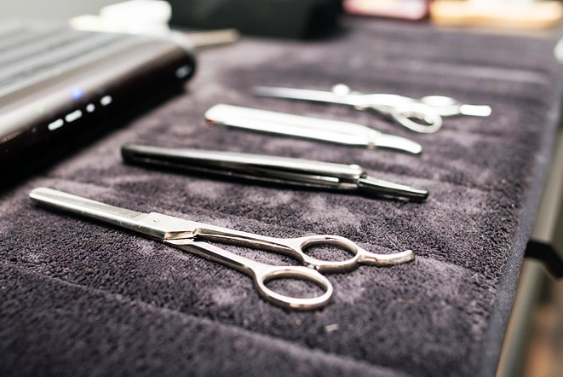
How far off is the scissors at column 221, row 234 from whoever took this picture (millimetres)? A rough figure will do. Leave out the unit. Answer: 360
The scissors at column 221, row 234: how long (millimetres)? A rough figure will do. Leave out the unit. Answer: 165
